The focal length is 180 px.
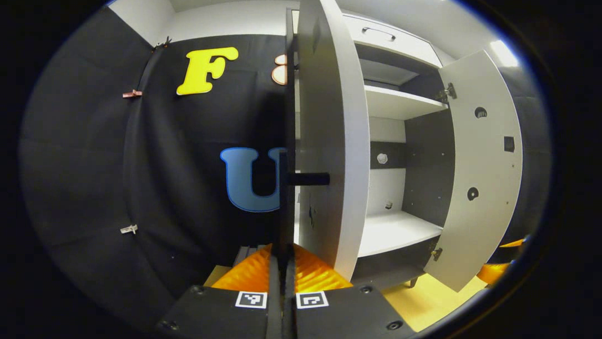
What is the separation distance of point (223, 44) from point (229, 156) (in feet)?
2.11

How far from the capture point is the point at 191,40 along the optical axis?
1.824 ft

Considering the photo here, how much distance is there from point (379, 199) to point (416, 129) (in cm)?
35.7

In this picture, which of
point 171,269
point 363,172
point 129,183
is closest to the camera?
point 363,172

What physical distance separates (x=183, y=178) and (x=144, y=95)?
1.699 feet

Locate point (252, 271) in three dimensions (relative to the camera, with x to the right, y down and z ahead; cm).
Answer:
(-2.8, 7.4, 9.3)

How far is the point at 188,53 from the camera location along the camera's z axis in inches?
22.37

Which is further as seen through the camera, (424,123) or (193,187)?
(193,187)

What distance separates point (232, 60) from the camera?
2.047 feet

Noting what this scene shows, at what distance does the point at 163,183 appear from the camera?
602 millimetres

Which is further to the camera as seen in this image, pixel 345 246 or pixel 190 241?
pixel 190 241

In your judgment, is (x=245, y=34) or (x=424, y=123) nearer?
(x=424, y=123)

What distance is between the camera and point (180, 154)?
0.62 m

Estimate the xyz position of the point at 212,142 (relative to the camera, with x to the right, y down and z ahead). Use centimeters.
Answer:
(-36.0, -12.3, 65.0)

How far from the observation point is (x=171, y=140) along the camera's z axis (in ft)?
1.97

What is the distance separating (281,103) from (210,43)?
55.2 cm

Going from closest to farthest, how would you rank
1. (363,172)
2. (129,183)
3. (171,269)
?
(363,172) → (129,183) → (171,269)

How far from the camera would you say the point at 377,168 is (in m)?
0.67

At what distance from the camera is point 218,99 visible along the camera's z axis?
0.64 metres

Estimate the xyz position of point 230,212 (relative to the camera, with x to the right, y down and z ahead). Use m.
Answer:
(-0.296, 0.213, 0.695)

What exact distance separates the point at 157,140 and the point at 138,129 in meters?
0.13

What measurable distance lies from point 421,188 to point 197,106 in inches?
39.16

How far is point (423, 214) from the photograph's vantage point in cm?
55.7
